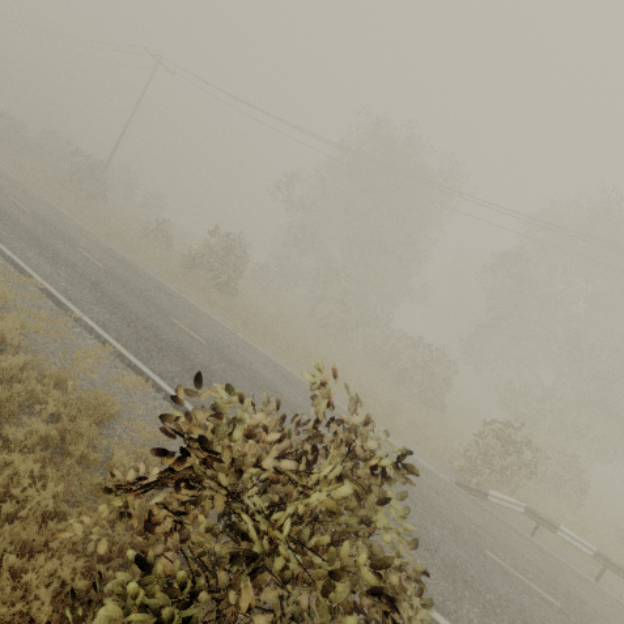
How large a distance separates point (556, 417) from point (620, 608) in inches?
517

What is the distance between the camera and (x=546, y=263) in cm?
2857

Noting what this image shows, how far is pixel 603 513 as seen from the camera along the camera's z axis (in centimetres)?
2208

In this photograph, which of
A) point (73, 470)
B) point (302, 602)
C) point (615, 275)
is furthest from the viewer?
point (615, 275)

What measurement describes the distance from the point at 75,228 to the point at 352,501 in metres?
21.2

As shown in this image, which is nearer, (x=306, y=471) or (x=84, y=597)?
(x=306, y=471)

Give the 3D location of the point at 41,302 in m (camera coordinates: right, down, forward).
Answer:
(-7.38, -0.26, 11.24)

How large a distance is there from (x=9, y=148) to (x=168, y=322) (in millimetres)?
32459

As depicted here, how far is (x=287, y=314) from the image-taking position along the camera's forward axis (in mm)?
29195

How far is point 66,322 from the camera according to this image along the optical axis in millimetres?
10698

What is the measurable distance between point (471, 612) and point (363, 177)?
78.5ft

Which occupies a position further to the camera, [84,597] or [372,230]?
[372,230]

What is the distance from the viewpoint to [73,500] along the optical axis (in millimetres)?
6045

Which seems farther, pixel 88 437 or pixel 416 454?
pixel 416 454

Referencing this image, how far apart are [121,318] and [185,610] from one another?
10.7 m

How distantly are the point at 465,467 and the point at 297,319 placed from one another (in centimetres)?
1561

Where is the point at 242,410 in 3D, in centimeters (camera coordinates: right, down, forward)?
(-62, 86, 373)

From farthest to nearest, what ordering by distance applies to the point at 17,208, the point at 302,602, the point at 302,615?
1. the point at 17,208
2. the point at 302,615
3. the point at 302,602

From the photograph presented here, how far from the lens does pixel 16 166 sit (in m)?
30.2

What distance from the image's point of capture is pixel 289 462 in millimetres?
3445

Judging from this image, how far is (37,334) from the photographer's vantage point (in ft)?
31.6

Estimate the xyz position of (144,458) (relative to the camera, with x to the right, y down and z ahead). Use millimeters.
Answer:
(-2856, 2486, 7160)

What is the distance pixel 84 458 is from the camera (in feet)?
21.9
